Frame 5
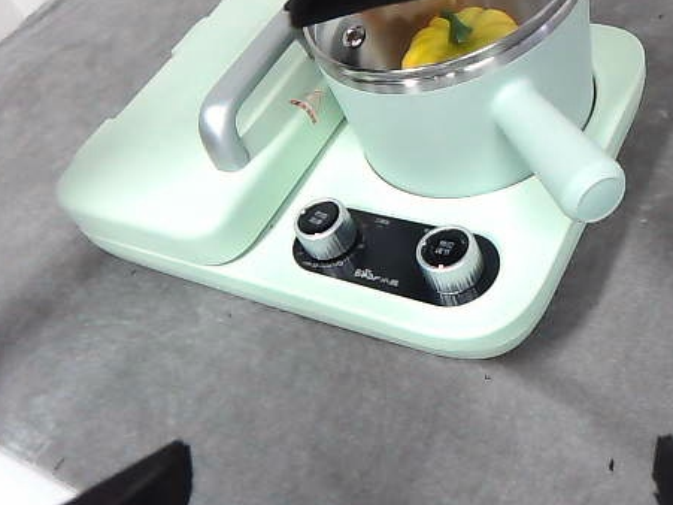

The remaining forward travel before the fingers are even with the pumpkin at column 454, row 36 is 309 millimeters.
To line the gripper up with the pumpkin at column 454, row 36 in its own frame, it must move 73 millimeters up.
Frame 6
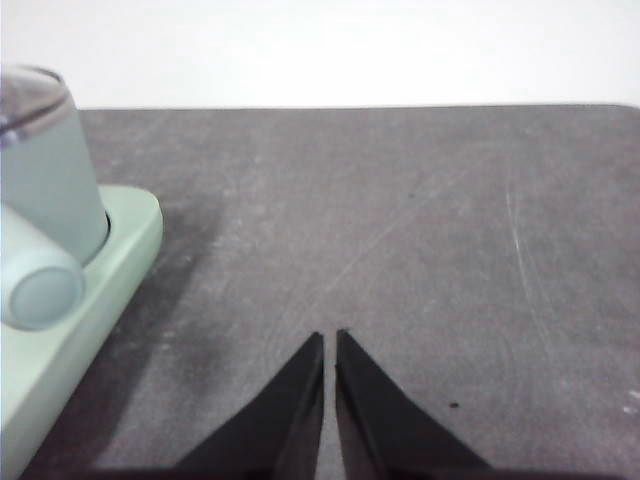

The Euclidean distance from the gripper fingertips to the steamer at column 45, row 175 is 191 millimeters.
